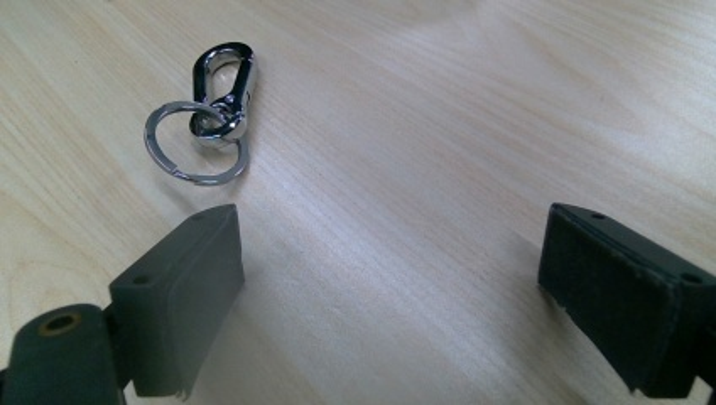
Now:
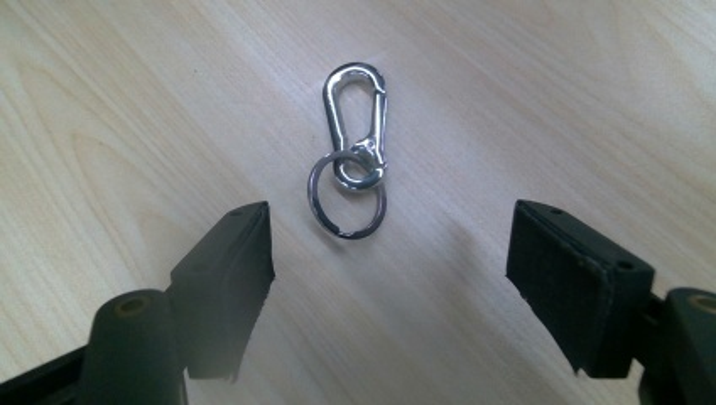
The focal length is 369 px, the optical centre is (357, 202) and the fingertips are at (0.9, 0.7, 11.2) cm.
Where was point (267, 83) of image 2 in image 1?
[145, 68]
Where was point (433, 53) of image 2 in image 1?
[308, 39]
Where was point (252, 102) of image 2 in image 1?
[126, 83]
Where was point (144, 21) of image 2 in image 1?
[38, 27]
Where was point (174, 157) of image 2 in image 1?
[29, 131]
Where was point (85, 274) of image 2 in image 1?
out of view
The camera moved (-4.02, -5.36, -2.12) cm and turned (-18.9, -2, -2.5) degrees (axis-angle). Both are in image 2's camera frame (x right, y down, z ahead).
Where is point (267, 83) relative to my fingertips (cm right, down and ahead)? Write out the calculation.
Match in image 1: (145, 68)
Lens distortion: small
Corrected for the turn = (145, 68) rotated by (18.9, 2, 2.5) degrees = (130, -102)
Shift in y = -102 − 83 = -185 px
Pixels from centre = -102 − 202 = -304 px
Depth = (focal length × move down − pixels from centre × move ahead) / shift = (369 × (-5.36) − (-304) × (-2.12)) / (-185) = (-1977.84 − 644.48) / (-185) = -2622.32 / (-185) = 14.2 cm
Right of the camera = (x − centre x) × depth / focal length = (267 − 357) × 14.2 / 369 = -3.5 cm
Down from the camera = (y − centre y) × depth / focal length = (83 − 202) × 14.2 / 369 = -4.6 cm
Offset = (right, down, depth) − fingertips = (-3.5, -4.6, 14.2) − (0.9, 0.7, 11.2) = (-4.4, -5.3, 3.0) cm
Between the fingers? no
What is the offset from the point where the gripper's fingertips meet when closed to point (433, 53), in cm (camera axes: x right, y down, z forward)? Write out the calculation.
Match in image 1: (308, 39)
Lens distortion: small
Corrected for the turn = (308, 39) rotated by (18.9, 2, 2.5) degrees = (323, -140)
Shift in y = -140 − 53 = -193 px
Pixels from centre = -140 − 202 = -342 px
Depth = (focal length × move down − pixels from centre × move ahead) / shift = (369 × (-5.36) − (-342) × (-2.12)) / (-193) = (-1977.84 − 725.04) / (-193) = -2702.88 / (-193) = 14.0 cm
Right of the camera = (x − centre x) × depth / focal length = (433 − 357) × 14.0 / 369 = 2.9 cm
Down from the camera = (y − centre y) × depth / focal length = (53 − 202) × 14.0 / 369 = -5.7 cm
Offset = (right, down, depth) − fingertips = (2.9, -5.7, 14.0) − (0.9, 0.7, 11.2) = (2.0, -6.4, 2.8) cm
Between the fingers? no
